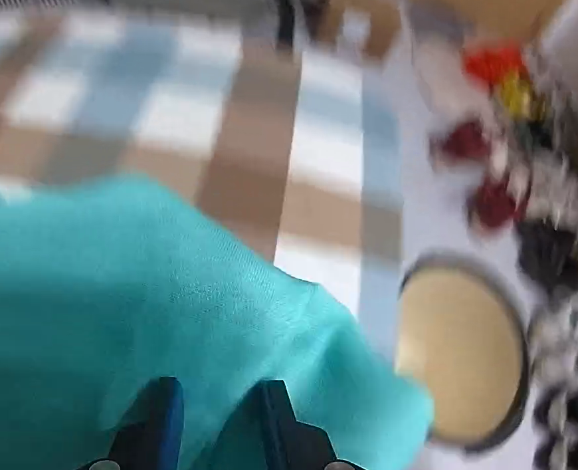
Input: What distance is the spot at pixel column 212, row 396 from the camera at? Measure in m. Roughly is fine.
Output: around 0.11 m
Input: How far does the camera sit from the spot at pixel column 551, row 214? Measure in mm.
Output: around 894 mm
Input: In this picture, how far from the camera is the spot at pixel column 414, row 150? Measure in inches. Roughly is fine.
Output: around 38 in
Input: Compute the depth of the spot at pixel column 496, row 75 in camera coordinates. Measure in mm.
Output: around 1210 mm
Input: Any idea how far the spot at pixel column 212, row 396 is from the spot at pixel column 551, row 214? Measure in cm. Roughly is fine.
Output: around 106 cm
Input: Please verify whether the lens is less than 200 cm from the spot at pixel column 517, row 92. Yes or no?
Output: yes
